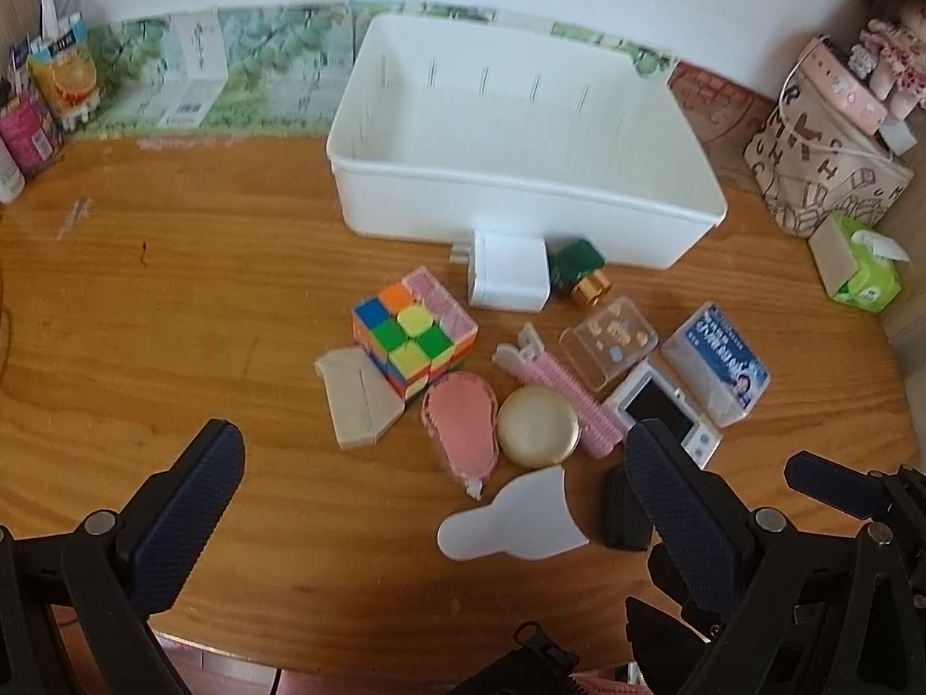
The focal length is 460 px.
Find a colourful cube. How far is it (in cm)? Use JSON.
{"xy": [411, 342], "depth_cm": 27.7}
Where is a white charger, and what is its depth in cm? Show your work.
Pixel: (507, 271)
Edge pixels: (496, 308), (504, 235)
Apparent size = √((504 - 496)² + (308 - 235)²) = 73 px
Real size ≈ 5.6 cm
Distance from the camera = focal length × real size / apparent size = 460 × 5.6 / 73 = 35.3 cm
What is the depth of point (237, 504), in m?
0.25
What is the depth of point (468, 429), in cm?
27.6
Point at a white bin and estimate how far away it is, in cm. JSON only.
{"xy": [578, 211], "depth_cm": 31.4}
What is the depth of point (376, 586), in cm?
23.1
